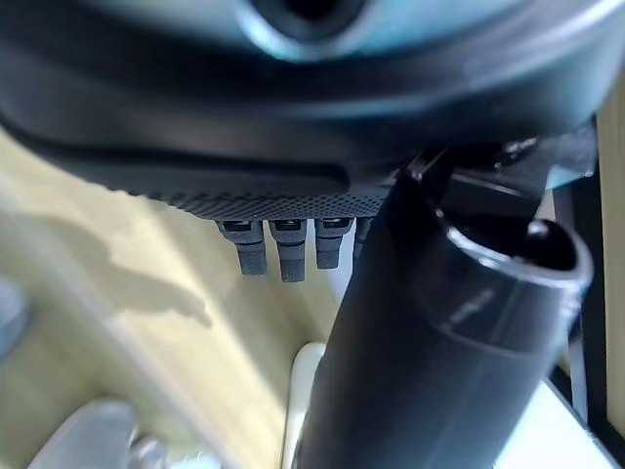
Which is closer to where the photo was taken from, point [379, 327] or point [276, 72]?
point [276, 72]
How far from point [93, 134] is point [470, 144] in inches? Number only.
3
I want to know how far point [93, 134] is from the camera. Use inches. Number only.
2
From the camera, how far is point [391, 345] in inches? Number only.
3
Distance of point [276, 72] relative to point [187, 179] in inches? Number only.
1
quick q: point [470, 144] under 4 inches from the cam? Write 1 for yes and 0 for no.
1
